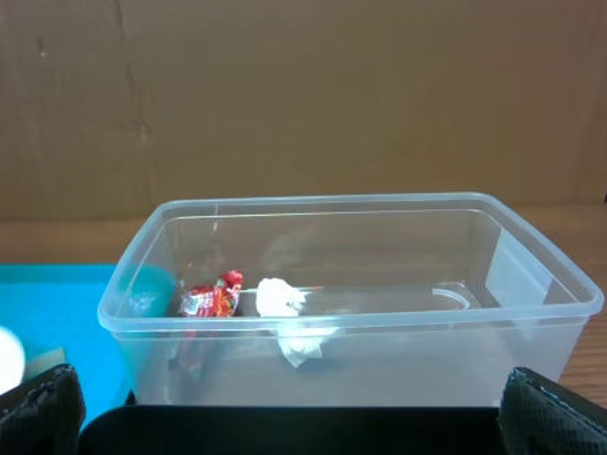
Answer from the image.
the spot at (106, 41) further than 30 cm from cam yep
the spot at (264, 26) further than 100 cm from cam nope
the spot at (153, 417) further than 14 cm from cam yep
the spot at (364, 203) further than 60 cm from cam nope
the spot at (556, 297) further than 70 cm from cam nope
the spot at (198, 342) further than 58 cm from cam nope
